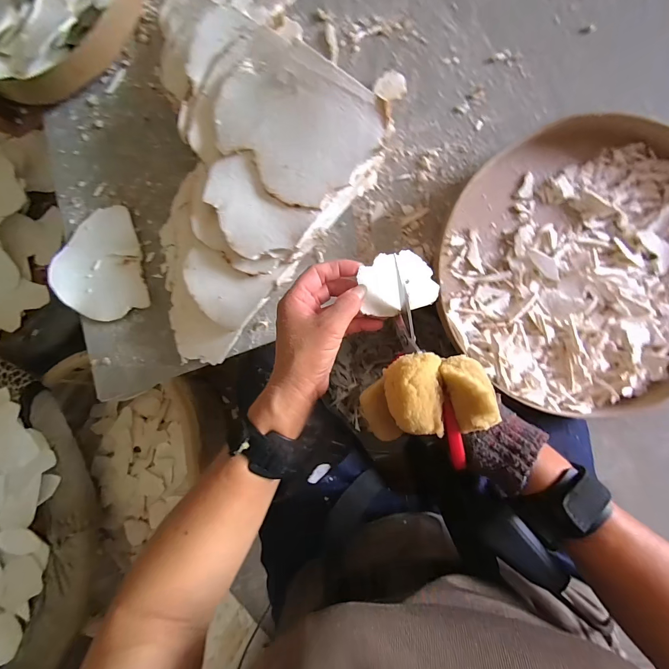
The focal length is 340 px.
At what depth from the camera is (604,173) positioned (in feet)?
1.219

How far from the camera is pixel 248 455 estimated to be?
0.265m

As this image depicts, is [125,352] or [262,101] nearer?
[262,101]

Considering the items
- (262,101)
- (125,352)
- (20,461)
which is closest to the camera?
(262,101)

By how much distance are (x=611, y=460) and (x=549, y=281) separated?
2.237ft

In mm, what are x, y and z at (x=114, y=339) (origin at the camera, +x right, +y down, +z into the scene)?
(-291, 7, 456)

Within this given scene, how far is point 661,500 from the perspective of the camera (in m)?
0.770

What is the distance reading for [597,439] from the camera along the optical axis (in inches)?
31.82

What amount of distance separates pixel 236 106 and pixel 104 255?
0.870 ft

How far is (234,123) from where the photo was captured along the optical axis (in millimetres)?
365

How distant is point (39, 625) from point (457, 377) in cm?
108.5

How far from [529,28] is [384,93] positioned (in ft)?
0.599

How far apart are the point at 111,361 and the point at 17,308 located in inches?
23.84

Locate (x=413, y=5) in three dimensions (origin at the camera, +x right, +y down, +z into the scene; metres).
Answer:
(0.099, -0.412, 0.432)

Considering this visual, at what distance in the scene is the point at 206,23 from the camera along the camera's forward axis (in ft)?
1.296

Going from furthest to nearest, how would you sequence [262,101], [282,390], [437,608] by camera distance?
[262,101]
[282,390]
[437,608]

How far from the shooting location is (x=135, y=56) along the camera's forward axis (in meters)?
0.497

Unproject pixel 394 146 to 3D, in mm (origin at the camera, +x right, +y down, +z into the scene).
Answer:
(73, -230, 420)

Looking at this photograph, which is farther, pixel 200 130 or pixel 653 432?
pixel 653 432

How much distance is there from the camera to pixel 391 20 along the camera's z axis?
43.4cm

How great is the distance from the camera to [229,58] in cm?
37.4

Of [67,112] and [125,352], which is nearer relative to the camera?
[125,352]

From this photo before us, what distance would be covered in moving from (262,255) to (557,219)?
0.328 meters
